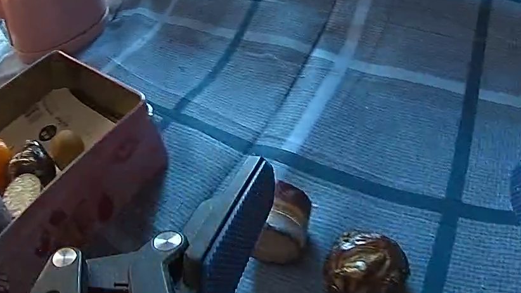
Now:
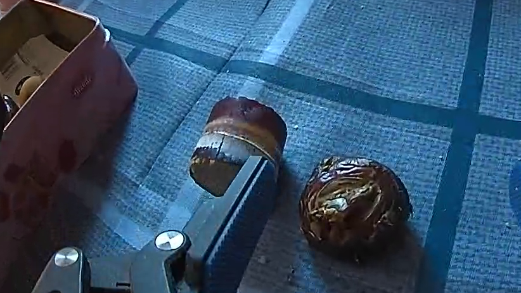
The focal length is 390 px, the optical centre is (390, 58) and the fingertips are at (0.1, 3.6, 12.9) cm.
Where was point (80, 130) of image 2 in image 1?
[118, 188]
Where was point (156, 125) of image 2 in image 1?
[190, 192]
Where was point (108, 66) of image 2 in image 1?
[150, 137]
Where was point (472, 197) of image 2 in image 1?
[456, 265]
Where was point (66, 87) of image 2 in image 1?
[113, 150]
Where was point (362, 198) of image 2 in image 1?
[375, 262]
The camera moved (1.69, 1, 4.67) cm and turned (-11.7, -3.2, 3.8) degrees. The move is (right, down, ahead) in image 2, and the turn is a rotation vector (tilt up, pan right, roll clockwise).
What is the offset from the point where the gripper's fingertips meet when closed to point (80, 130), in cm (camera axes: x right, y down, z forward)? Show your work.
In image 1: (118, 188)
Lens distortion: too large to triangulate
Depth ≈ 15.0 cm
Right of the camera ≈ -15.9 cm
Down from the camera ≈ 3.7 cm
From the fingertips = (right, down, depth) - fingertips = (-15.9, 3.7, 15.0) - (0.1, 3.6, 12.9) = (-16.0, 0.1, 2.1) cm
Would the fingertips close on that exact spot? no
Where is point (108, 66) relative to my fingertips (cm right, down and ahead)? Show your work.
In image 1: (150, 137)
Lens distortion: too large to triangulate
Depth ≈ 16.5 cm
Right of the camera ≈ -14.8 cm
Down from the camera ≈ 0.4 cm
From the fingertips = (right, down, depth) - fingertips = (-14.8, 0.4, 16.5) - (0.1, 3.6, 12.9) = (-14.9, -3.2, 3.6) cm
Would the fingertips close on that exact spot? no
